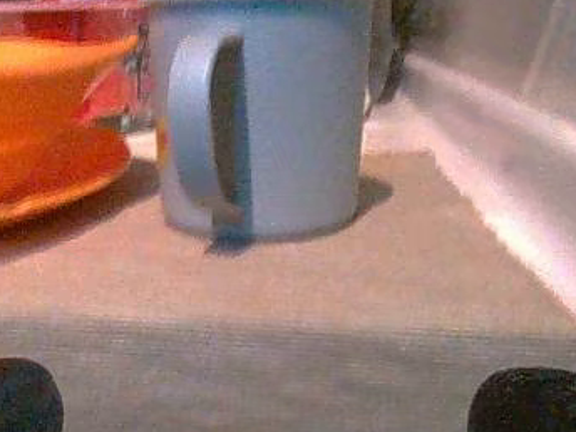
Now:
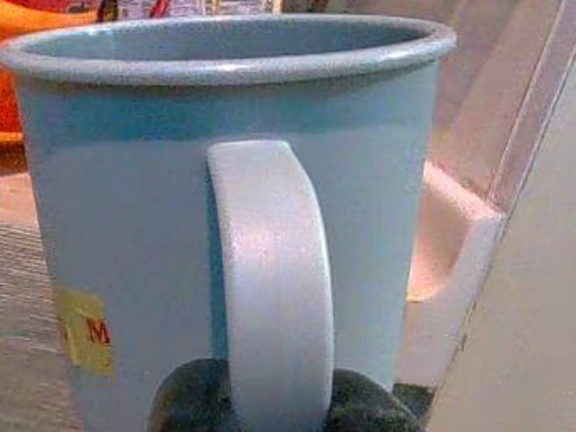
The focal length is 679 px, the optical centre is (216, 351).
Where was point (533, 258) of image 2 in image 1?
out of view
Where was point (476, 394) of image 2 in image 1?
out of view
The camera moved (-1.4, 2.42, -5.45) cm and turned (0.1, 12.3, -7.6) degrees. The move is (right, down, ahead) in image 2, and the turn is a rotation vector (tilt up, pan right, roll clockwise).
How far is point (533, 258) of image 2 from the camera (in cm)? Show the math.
Match in image 1: out of view, so can't triangulate
Depth ~ 22.6 cm
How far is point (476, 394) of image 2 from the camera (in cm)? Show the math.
Match in image 1: out of view, so can't triangulate
Depth ~ 25.3 cm
